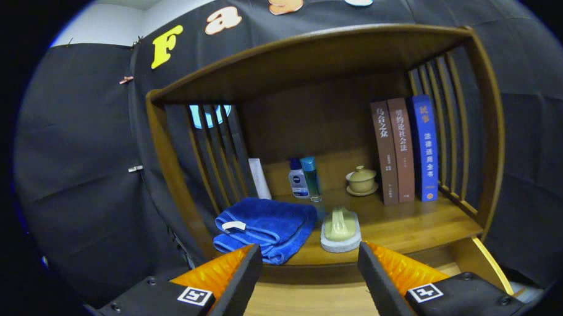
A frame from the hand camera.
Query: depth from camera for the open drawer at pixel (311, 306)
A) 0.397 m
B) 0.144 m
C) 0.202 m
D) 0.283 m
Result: D) 0.283 m
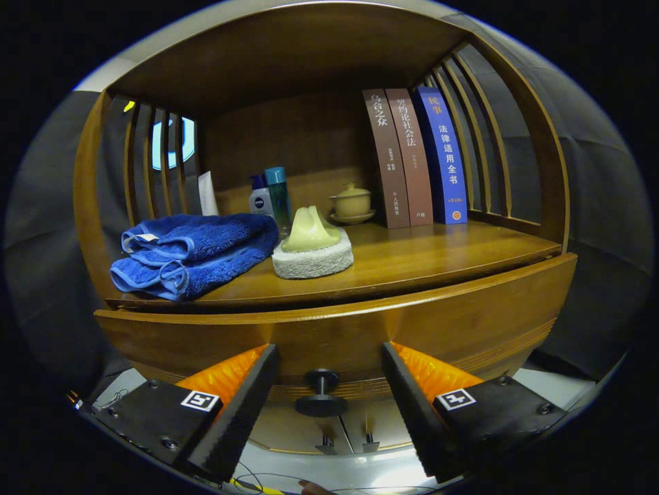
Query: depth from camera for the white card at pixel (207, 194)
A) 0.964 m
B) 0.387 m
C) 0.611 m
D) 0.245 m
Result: B) 0.387 m
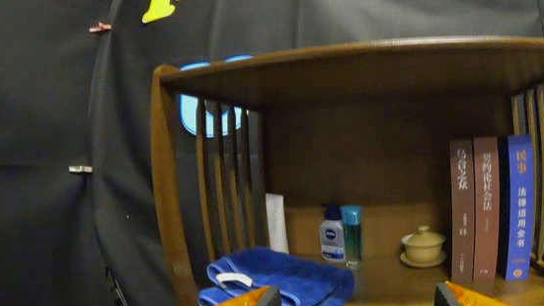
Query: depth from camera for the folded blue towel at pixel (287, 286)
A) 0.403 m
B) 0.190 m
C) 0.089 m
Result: A) 0.403 m
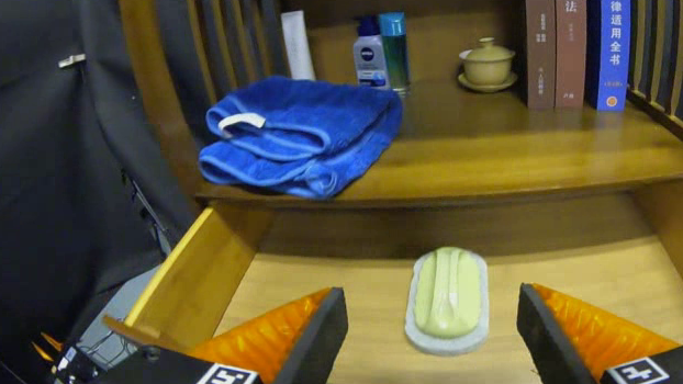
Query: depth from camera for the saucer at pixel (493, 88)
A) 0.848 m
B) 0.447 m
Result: B) 0.447 m
